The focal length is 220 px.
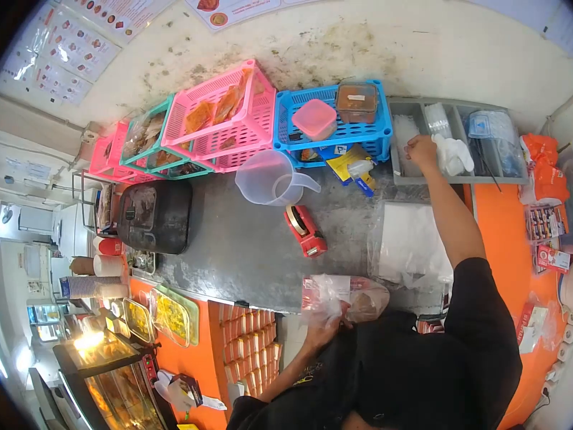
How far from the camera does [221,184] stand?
842 millimetres

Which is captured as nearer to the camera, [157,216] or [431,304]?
[431,304]

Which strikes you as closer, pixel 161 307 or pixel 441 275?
pixel 441 275

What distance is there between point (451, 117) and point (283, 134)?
21.29 inches

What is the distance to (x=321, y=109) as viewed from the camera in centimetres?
50.6

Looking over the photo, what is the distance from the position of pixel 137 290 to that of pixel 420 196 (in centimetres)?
146.9

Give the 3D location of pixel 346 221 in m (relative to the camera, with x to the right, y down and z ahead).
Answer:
(0.184, 0.019, 0.656)

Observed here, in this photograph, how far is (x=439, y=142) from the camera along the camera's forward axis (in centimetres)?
47.9

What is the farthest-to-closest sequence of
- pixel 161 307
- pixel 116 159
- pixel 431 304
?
pixel 161 307, pixel 116 159, pixel 431 304

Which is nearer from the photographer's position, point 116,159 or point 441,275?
point 441,275

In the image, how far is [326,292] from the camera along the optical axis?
0.41m

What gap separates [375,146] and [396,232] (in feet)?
0.94

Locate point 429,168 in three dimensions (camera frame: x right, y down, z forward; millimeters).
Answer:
(327, -111, 422)

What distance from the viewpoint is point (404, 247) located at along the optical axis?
1.865ft

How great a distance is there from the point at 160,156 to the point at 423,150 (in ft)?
3.19

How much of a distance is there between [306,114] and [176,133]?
0.40 metres

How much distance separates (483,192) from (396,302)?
1.430 feet

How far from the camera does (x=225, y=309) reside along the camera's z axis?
3.151 ft

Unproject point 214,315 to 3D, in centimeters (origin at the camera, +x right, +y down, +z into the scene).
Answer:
(-31.6, 42.3, 83.5)

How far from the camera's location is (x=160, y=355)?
904mm

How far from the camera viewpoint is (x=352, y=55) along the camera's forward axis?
43.3cm

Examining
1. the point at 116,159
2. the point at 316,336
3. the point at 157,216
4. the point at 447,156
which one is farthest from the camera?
the point at 157,216

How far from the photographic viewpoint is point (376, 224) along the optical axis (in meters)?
0.61
